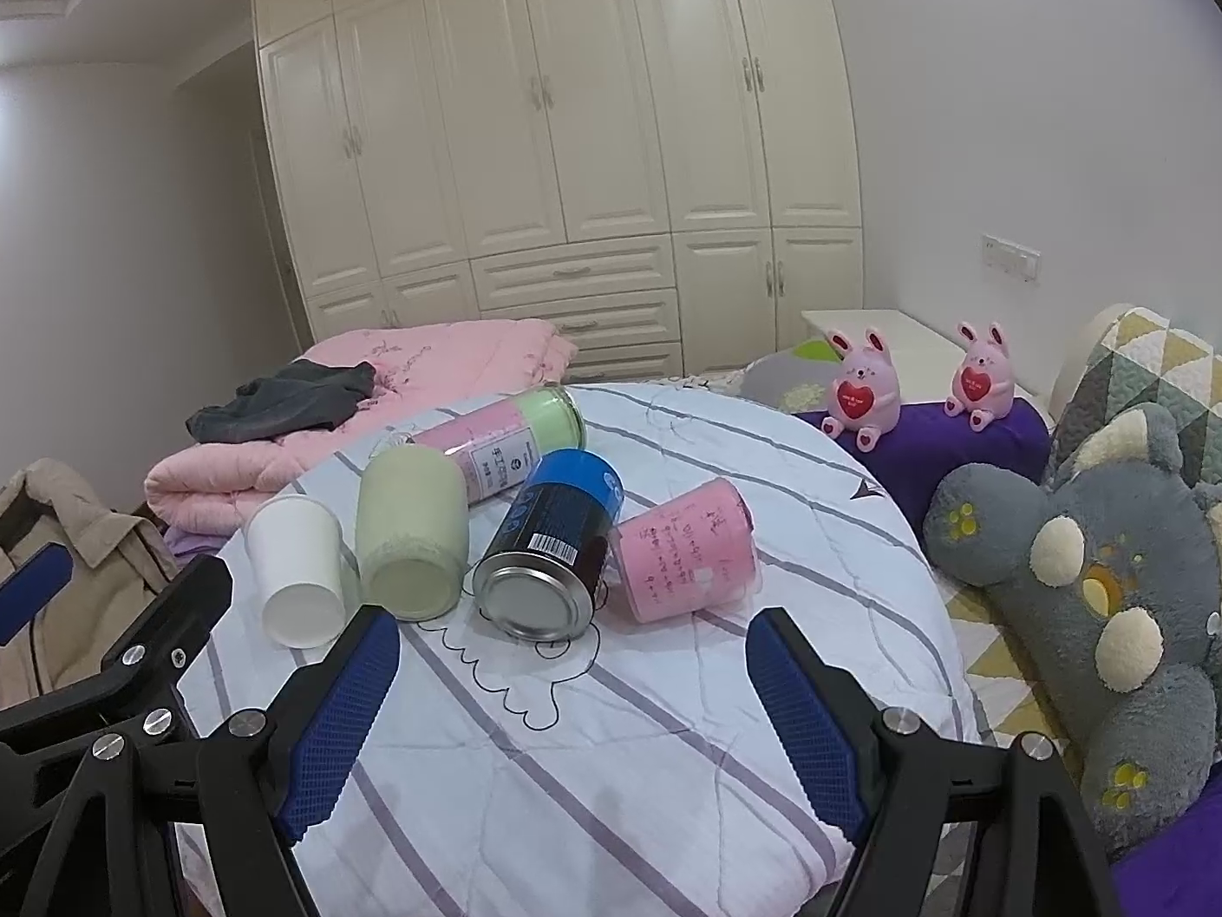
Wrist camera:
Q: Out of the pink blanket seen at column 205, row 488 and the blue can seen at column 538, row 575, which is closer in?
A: Looks like the blue can.
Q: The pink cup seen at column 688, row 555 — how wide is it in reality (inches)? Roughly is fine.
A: About 3 inches.
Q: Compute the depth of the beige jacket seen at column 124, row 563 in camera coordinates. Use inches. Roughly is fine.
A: The depth is 27 inches.
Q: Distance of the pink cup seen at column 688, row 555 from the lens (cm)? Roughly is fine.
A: Somewhere near 25 centimeters.
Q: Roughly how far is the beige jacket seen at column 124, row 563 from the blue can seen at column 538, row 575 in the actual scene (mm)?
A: Best guess: 876 millimeters.
